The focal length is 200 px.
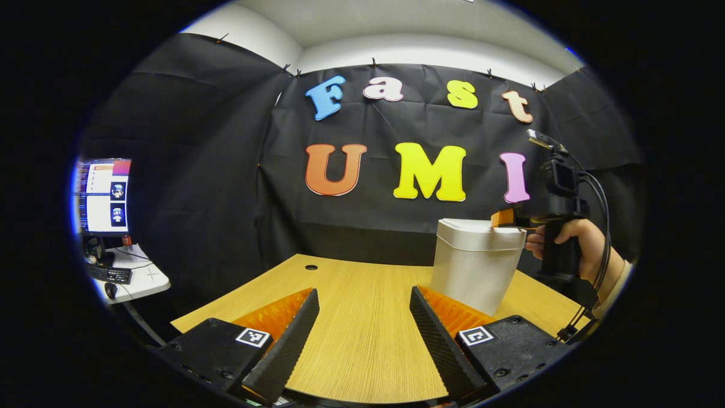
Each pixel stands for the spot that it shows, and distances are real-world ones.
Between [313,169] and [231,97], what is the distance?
0.623 metres

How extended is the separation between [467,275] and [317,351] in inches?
13.27

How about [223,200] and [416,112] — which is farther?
[416,112]

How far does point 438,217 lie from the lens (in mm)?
802

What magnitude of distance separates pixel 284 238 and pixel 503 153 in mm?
1204

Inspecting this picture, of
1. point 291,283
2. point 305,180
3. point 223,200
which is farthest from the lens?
point 305,180

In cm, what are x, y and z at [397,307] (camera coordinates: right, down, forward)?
(9.3, 31.4, 44.0)

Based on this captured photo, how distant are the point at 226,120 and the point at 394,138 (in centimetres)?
81.4

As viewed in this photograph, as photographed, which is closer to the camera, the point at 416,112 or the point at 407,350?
the point at 407,350

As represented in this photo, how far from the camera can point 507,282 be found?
298 mm

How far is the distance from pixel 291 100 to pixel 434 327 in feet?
4.074

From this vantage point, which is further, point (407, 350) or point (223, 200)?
point (223, 200)

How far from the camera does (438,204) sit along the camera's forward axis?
810mm

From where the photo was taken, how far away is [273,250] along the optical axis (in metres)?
0.845

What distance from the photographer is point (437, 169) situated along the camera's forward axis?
823 millimetres

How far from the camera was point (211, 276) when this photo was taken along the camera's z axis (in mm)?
567

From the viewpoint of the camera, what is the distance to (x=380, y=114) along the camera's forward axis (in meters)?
0.885

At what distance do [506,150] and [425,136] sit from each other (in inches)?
17.72

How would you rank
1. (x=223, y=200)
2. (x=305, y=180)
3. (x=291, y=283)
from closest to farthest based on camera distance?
(x=291, y=283) → (x=223, y=200) → (x=305, y=180)

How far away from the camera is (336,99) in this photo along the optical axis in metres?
0.913

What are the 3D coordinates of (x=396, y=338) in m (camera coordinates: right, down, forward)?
(0.069, 0.319, 0.302)

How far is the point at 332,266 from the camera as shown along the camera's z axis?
0.736 meters

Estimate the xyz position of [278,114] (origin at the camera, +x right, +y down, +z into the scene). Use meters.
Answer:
(-0.477, -0.580, 0.905)
